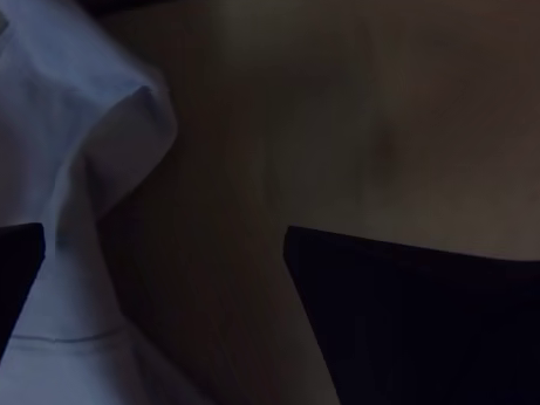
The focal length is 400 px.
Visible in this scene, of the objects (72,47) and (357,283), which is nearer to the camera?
(357,283)

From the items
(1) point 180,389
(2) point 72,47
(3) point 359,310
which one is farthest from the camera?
(1) point 180,389

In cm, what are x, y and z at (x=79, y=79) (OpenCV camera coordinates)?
(-6.8, -4.4, 12.7)

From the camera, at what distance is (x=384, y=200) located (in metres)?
0.144

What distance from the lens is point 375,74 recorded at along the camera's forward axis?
14.7 cm

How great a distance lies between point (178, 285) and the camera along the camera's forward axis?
0.146m

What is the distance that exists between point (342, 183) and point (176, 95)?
7.3cm

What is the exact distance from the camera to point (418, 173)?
143 mm

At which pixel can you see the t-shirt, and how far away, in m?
(55, 90), 0.132 m

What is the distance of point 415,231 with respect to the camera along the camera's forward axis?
0.142 m

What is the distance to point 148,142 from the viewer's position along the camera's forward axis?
0.124 m

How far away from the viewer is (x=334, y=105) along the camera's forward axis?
147 mm

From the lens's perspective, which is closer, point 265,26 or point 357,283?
point 357,283

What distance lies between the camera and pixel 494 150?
142 mm

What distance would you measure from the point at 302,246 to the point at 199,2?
11.2 cm

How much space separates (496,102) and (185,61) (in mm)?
130

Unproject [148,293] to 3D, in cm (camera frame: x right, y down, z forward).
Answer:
(-4.5, 3.6, 14.7)

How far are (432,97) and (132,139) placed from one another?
0.369 ft
